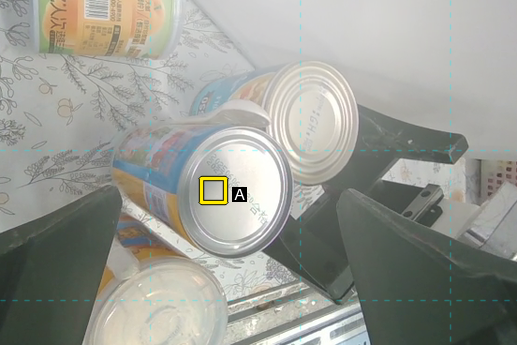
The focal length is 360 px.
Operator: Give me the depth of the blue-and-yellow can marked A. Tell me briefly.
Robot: About 170 mm.
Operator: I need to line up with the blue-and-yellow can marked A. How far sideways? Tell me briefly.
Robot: Estimate: 5 mm left.
